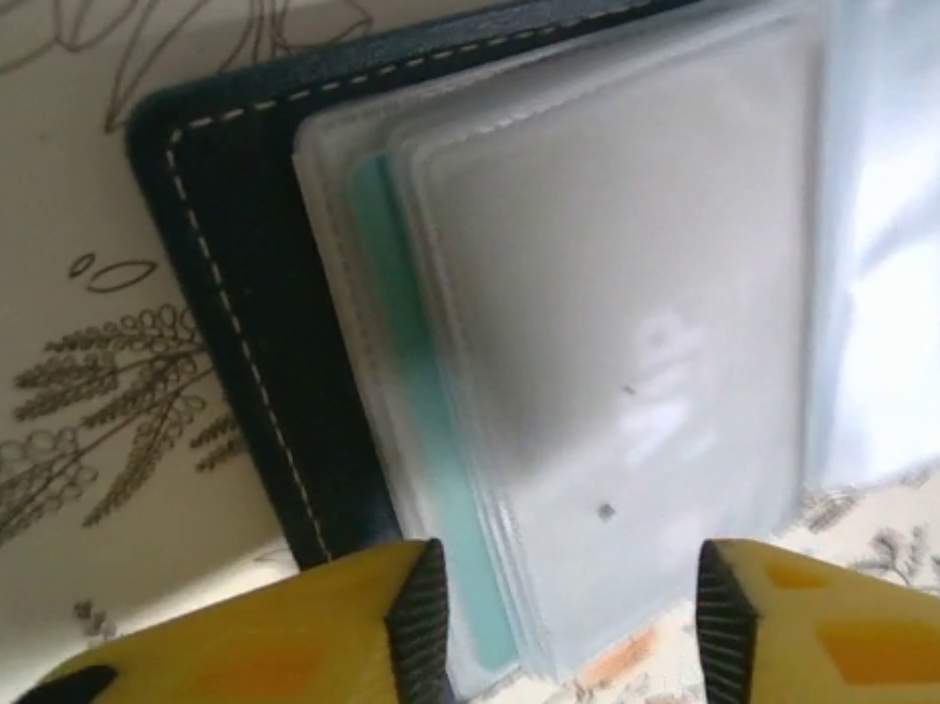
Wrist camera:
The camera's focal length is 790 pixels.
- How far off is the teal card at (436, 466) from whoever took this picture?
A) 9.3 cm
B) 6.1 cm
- A
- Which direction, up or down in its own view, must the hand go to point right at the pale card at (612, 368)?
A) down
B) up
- B
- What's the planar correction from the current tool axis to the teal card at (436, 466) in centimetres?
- 1.6 cm to the left, 1.2 cm up
